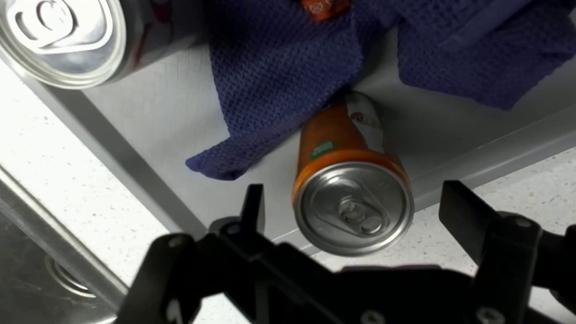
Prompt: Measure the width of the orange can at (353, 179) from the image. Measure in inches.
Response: 2.1

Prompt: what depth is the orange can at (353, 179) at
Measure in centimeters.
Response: 14.5

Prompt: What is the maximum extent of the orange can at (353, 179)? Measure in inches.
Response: 3.2

